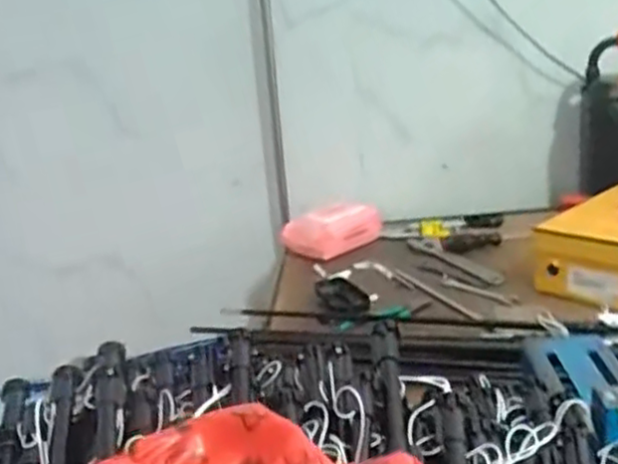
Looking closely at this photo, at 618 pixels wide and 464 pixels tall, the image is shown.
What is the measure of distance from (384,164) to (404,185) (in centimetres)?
7.1

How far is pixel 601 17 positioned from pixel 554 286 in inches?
28.91

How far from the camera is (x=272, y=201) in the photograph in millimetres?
1829

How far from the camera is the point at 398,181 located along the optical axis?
1679 mm

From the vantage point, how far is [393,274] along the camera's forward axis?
122.3 cm

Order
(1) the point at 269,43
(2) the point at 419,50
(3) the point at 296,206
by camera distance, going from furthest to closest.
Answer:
(3) the point at 296,206
(2) the point at 419,50
(1) the point at 269,43

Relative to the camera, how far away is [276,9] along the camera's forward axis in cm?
133.1

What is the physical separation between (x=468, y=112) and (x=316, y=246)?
54.6 centimetres

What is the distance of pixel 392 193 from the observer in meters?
1.693

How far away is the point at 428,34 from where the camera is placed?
154.6cm

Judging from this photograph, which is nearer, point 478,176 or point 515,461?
point 515,461

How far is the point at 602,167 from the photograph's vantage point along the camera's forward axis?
1.289 m

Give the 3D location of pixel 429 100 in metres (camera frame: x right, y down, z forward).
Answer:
(0.278, -0.304, 1.608)

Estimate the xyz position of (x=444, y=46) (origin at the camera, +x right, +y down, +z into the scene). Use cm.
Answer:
(30.2, -41.4, 155.6)

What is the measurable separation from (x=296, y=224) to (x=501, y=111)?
583 millimetres

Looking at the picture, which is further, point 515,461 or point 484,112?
point 484,112

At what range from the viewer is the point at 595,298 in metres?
1.027

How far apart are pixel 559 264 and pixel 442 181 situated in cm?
65.5

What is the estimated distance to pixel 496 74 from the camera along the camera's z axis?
157.7 cm

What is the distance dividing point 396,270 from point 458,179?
1.758 ft

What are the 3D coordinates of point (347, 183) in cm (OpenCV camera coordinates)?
(9.4, -11.6, 168.1)

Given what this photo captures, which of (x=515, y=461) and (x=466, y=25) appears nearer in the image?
(x=515, y=461)

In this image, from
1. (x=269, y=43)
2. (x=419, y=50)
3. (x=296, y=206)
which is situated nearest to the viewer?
(x=269, y=43)
